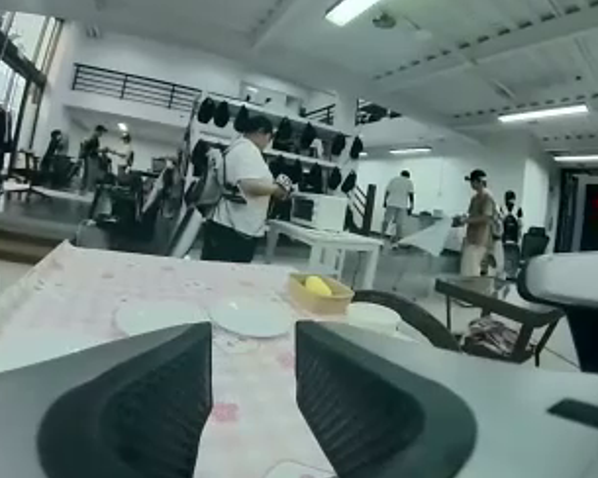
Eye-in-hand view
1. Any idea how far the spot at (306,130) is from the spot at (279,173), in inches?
23.7 in
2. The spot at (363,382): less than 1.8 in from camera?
No
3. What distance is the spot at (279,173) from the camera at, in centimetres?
317.3 cm
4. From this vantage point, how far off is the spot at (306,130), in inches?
126.5 in
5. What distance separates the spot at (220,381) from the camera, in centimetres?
36.6 cm
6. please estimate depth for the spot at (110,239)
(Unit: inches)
111.7 in
